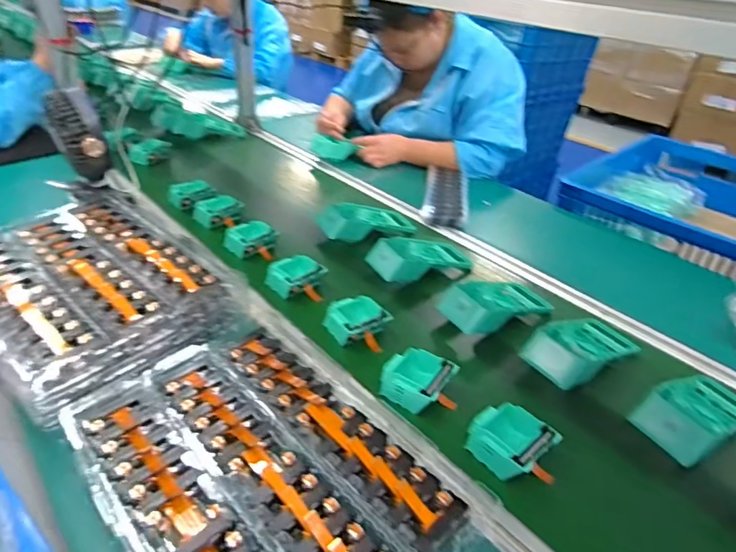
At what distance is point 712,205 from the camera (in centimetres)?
161.7

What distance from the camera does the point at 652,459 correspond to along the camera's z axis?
63.9 centimetres

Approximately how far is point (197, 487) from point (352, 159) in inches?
39.59

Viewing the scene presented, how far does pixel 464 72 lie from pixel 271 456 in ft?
3.693

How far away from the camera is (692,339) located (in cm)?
112.3

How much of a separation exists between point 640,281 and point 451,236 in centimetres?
65.1

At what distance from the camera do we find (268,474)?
47.3 centimetres

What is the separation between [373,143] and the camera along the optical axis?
127.8 centimetres

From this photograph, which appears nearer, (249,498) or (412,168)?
(249,498)

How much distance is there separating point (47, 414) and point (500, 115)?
118.8 cm

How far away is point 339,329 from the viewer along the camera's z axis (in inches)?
27.17

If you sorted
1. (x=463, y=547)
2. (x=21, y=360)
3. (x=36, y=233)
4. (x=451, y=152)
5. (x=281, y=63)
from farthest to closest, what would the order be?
(x=281, y=63)
(x=451, y=152)
(x=36, y=233)
(x=21, y=360)
(x=463, y=547)

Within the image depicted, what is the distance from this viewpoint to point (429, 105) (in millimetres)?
1330

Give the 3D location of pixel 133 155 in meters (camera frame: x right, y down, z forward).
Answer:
(-0.567, -0.292, 1.175)

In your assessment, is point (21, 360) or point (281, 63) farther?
point (281, 63)

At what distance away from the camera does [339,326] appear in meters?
0.686

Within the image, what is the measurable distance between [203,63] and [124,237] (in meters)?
1.616

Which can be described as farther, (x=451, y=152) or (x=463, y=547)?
(x=451, y=152)

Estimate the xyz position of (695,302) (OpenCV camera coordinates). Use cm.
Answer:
(75.0, 6.0, 113.2)

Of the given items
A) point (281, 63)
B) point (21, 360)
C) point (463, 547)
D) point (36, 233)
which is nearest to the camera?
point (463, 547)

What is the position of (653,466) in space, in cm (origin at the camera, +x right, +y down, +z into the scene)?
(37.1, 24.8, 64.0)

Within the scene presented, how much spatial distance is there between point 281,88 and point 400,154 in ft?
3.471

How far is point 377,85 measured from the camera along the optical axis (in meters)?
1.458
